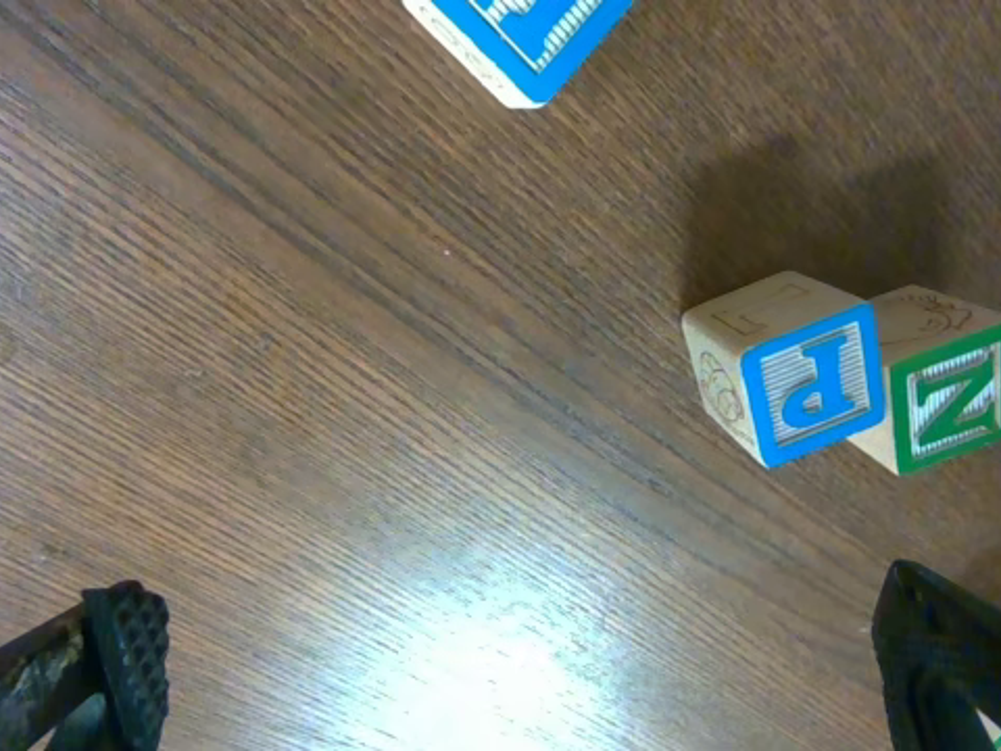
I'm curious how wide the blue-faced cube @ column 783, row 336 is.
around 1.5 in
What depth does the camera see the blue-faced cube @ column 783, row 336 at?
around 5.4 in
